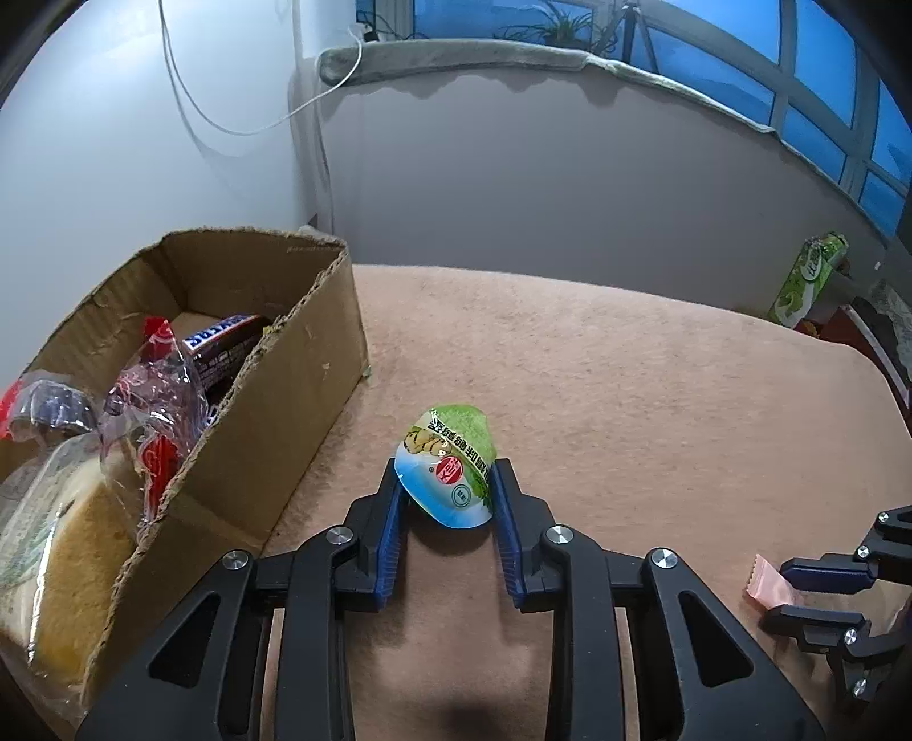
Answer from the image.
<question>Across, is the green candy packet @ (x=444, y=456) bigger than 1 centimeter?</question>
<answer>Yep</answer>
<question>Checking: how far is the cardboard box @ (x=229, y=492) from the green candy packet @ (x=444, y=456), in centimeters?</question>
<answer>6.6 centimeters</answer>
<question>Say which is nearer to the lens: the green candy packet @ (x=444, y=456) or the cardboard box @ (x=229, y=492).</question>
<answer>The cardboard box</answer>
